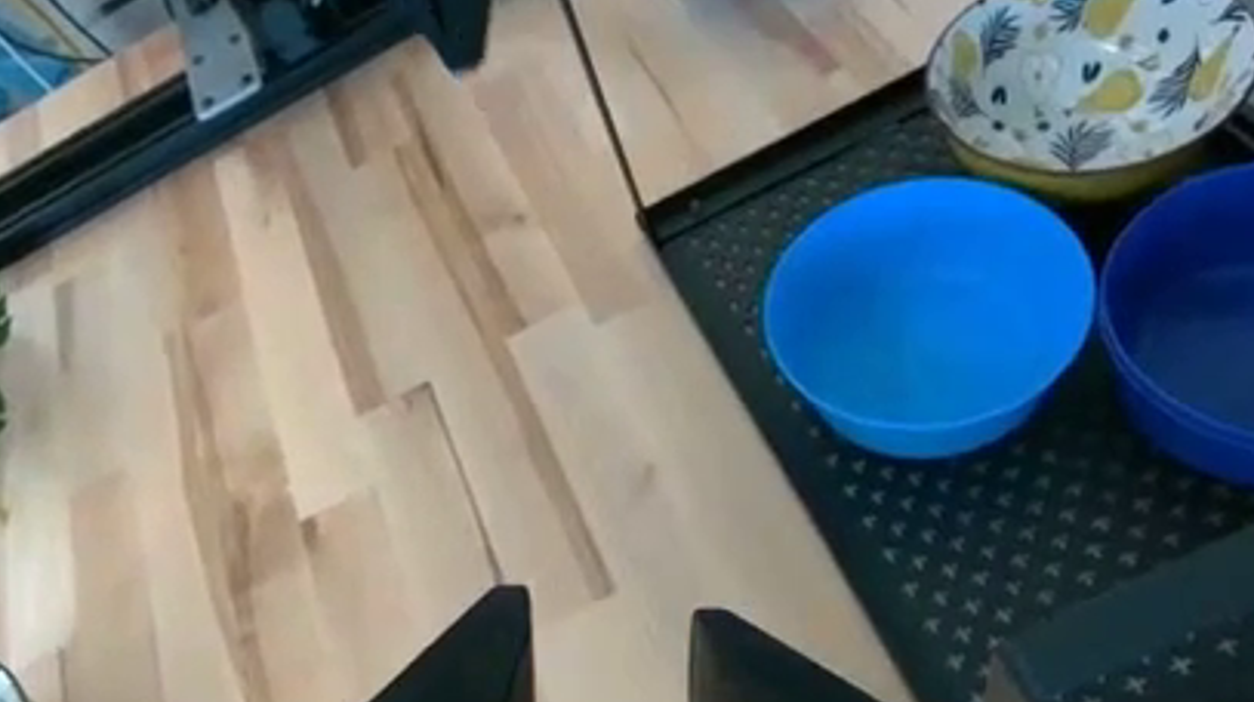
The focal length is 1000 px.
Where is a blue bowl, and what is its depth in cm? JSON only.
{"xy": [932, 284], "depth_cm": 42.4}
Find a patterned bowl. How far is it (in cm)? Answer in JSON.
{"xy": [1098, 63], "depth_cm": 43.7}
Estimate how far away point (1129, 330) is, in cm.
37.9
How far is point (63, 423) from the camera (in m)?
0.599
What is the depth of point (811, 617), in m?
0.389
